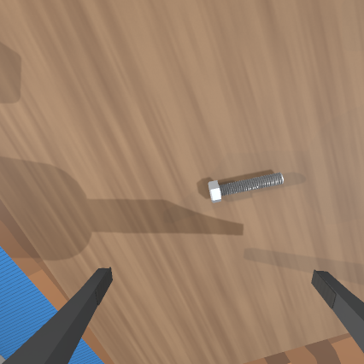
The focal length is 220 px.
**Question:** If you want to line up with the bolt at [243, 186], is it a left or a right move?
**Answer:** That's right.

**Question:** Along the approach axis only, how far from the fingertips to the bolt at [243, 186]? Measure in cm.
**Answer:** That'd be 3.9 cm.

